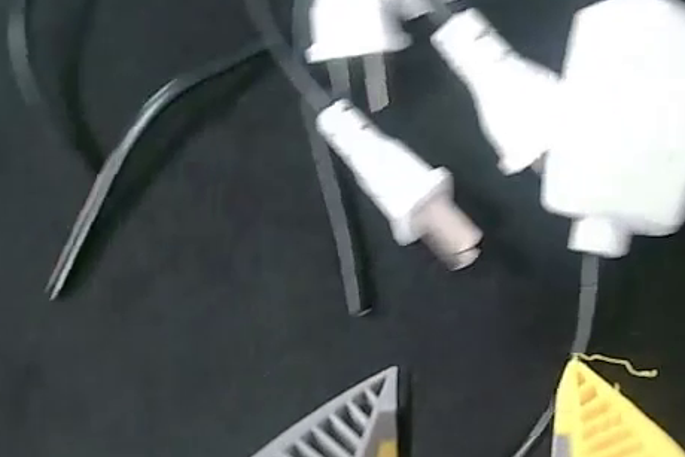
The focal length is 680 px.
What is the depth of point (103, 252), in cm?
19.8
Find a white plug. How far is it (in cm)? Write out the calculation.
Pixel: (511, 88)
Edges: (468, 10), (544, 152)
Span in the image = sqrt((544 - 468)^2 + (152 - 10)^2) = 161 px
Physical span: about 3.8 cm
Distance from the camera = focal length * physical span / span in the image = 680 * 3.8 / 161 = 16.0 cm
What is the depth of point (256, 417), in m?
0.184
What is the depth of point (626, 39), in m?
0.146
